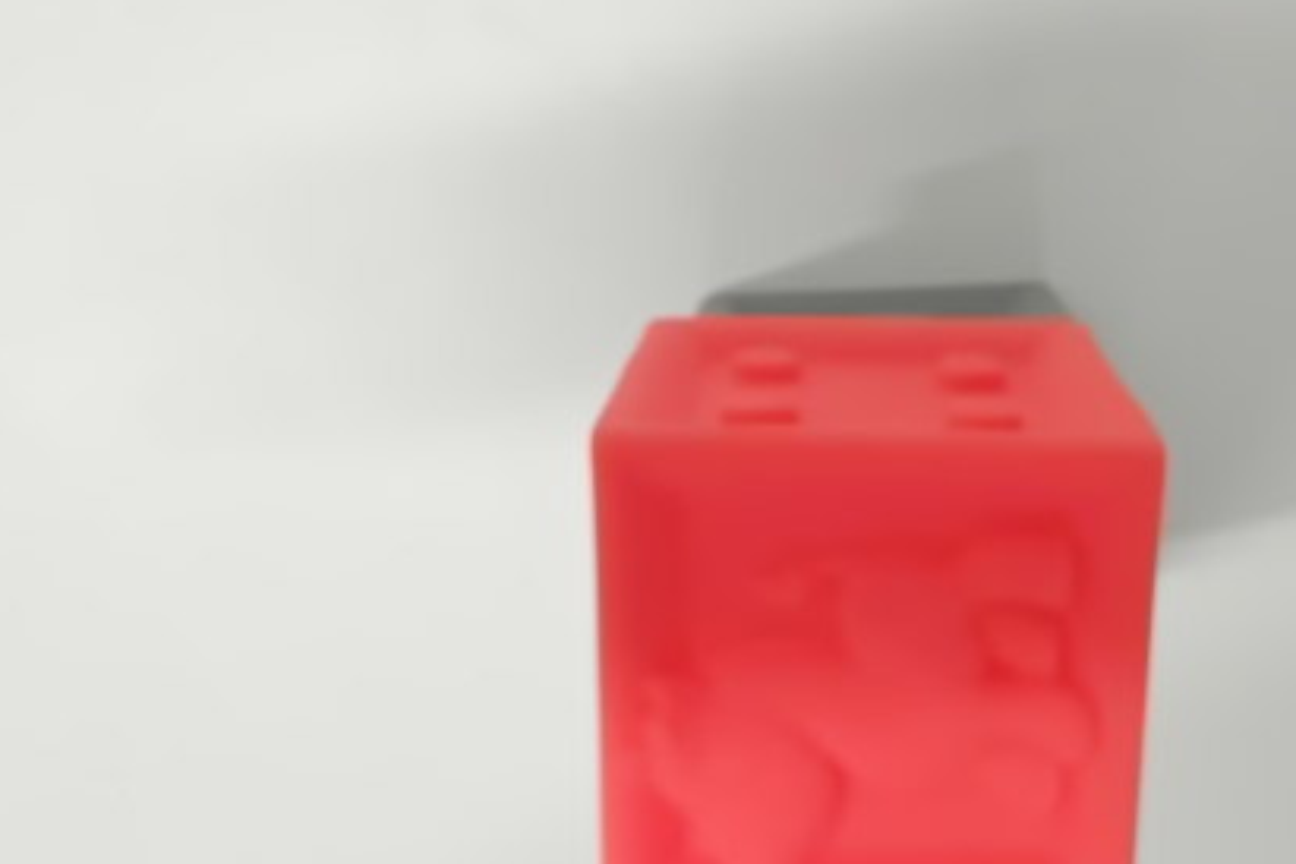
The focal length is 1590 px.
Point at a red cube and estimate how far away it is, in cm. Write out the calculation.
Pixel: (881, 528)
Opposite edges: (603, 624), (1149, 624)
Apparent size = 1149 - 603 = 546 px
Actual size ≈ 5.2 cm
Depth = focal length · actual size / apparent size = 1590 · 5.2 / 546 = 15.1 cm
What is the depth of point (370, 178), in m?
0.245
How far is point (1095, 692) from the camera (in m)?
0.156
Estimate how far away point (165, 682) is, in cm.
26.9
